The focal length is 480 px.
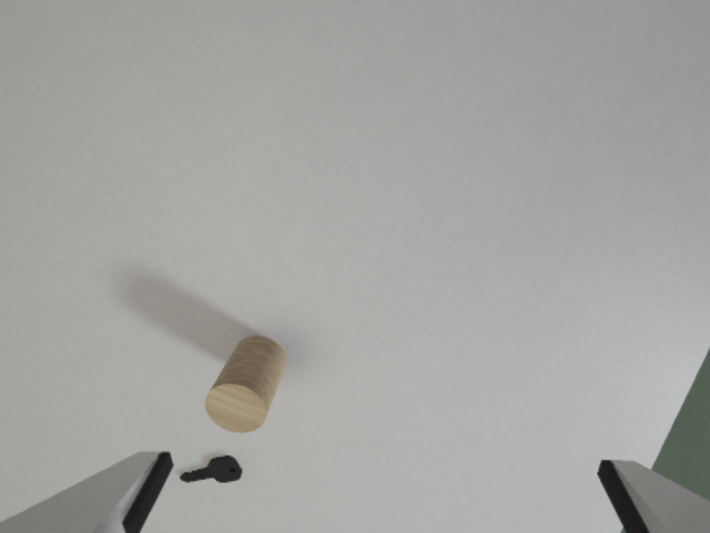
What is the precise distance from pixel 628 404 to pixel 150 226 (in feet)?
0.898

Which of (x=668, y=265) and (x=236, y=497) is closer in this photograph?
(x=668, y=265)

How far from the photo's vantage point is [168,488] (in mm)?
322

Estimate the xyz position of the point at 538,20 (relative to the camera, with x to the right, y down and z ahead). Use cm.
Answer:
(7.2, -9.6, 19.3)

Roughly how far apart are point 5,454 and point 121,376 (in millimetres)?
122

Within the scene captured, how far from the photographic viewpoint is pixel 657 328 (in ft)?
0.782

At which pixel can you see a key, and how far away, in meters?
[217, 471], 0.306 meters

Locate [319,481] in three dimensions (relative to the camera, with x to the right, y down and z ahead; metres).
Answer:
(-0.024, 0.142, 0.306)

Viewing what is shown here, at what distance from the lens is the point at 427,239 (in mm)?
233

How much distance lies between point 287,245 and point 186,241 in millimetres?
52

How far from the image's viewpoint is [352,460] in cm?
29.6

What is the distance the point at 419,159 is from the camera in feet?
0.717

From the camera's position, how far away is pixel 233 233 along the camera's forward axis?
0.796ft

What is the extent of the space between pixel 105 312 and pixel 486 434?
9.04 inches

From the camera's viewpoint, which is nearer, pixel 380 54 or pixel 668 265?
pixel 380 54

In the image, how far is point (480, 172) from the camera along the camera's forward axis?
8.59 inches

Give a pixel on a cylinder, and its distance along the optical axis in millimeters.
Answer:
[247,386], 226 millimeters

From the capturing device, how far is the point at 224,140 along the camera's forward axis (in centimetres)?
22.5
